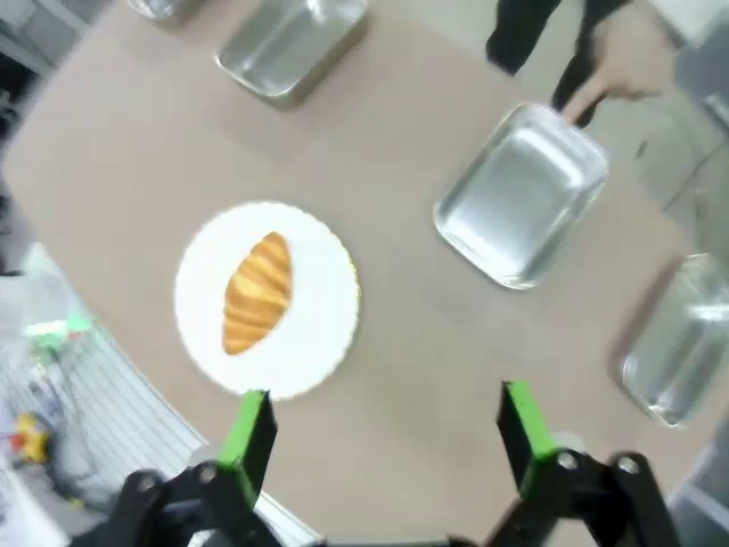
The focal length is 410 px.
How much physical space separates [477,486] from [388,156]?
0.40 metres

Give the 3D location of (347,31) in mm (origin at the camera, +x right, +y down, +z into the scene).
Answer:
(-20, -294, 423)

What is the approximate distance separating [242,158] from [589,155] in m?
0.41

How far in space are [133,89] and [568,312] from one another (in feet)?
2.21

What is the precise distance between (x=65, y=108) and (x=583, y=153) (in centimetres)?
78.3

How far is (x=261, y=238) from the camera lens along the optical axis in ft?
1.52

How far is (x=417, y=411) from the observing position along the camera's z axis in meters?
0.45

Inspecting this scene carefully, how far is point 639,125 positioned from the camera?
1251 mm

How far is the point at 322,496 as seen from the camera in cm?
45.5

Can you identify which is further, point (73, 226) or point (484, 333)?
point (73, 226)

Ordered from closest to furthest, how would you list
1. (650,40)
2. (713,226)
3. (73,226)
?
(650,40) → (73,226) → (713,226)

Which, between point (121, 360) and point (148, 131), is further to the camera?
point (121, 360)

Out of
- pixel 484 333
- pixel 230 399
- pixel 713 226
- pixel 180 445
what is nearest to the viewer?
pixel 484 333

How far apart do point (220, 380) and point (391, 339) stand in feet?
0.68

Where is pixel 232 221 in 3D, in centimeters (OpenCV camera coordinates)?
(-15.7, -7.1, 46.8)

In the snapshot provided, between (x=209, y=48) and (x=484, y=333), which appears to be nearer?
(x=484, y=333)

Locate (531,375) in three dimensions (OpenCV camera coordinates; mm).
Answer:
(188, 106, 433)

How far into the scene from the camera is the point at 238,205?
0.48 m

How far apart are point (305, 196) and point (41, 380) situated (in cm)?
70.5

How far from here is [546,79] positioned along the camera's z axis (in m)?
1.30

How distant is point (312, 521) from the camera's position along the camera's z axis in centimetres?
45.7

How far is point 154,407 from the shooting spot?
25.54 inches

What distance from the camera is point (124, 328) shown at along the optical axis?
496 mm
